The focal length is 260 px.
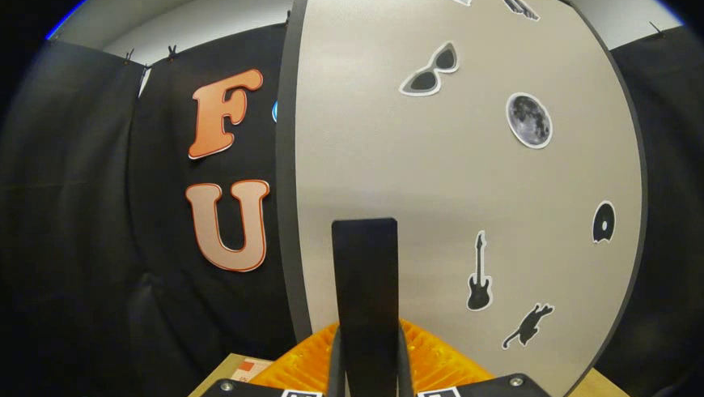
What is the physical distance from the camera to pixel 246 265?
2.315 ft

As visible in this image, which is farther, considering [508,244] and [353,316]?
[508,244]

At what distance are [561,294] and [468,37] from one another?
251 mm

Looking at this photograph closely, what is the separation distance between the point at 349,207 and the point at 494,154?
103 mm

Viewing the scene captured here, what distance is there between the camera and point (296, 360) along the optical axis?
9.5 centimetres

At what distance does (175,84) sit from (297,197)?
40.88 inches

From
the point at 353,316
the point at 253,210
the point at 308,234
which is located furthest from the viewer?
the point at 253,210

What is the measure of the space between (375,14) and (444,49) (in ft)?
0.199

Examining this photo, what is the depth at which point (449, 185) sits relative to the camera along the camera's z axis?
15.5 centimetres

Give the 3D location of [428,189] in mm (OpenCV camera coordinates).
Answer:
(46, -7, 154)

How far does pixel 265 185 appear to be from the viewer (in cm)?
69.0

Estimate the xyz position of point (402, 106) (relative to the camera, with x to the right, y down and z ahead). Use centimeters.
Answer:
(3.0, -6.6, 15.3)

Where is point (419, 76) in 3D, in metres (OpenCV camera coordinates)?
(0.043, -0.092, 0.153)

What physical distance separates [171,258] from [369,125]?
2.987 feet

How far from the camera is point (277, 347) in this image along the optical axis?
2.319 feet

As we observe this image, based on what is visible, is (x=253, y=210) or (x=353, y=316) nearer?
(x=353, y=316)

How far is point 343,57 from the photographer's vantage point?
15.3 centimetres

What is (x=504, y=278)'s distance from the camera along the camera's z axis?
0.157 meters

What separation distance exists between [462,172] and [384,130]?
5.7 centimetres

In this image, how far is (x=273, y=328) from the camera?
70.5 cm

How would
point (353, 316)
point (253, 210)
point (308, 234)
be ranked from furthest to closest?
point (253, 210)
point (308, 234)
point (353, 316)

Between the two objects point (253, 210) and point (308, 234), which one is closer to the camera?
point (308, 234)

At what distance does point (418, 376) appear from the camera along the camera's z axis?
0.079 metres
